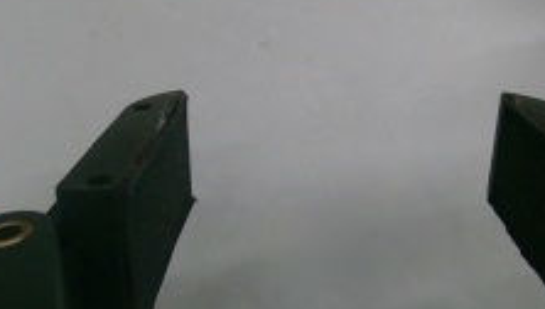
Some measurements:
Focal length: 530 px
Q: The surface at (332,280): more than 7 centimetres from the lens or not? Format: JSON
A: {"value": true}
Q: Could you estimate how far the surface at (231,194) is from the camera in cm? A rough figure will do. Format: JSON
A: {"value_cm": 13}
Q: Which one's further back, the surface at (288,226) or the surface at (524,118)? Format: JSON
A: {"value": "surface at (288,226)"}
